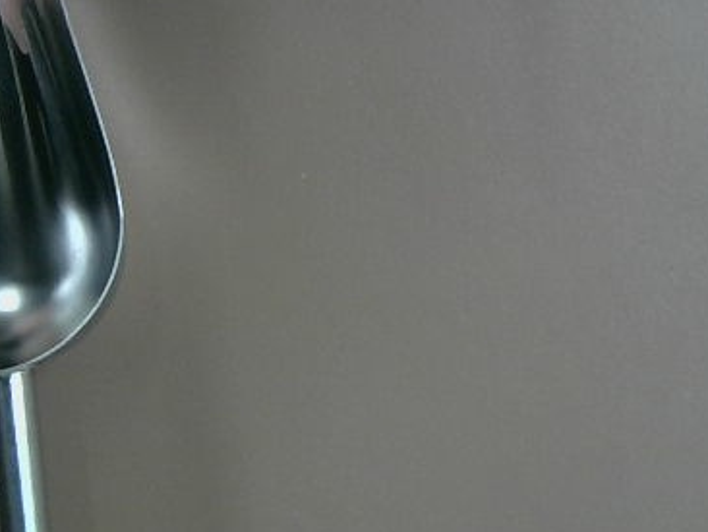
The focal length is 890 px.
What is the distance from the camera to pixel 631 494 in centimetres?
35.7

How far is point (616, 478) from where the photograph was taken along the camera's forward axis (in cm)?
35.6

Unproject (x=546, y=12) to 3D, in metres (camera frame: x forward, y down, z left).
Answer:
(0.334, -0.097, -0.073)

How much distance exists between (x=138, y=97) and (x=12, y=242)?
0.230ft

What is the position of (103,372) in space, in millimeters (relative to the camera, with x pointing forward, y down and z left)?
(354, 41, 97)

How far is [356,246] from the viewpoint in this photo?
346mm

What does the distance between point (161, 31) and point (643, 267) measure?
20.6 cm

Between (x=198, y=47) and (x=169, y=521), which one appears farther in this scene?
(x=169, y=521)

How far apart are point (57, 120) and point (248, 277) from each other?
0.09 meters

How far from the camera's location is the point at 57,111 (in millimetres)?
322

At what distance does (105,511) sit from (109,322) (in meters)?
0.07

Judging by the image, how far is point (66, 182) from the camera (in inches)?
12.67

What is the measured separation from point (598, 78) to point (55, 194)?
0.21 metres

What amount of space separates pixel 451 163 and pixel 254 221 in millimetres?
79

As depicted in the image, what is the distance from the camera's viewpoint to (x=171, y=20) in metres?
0.34

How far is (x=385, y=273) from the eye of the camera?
34.7 centimetres

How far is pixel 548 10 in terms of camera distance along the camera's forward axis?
0.33 m

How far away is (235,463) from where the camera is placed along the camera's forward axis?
357mm

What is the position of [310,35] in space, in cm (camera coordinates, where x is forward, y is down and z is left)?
(33.7, -8.7, 1.6)
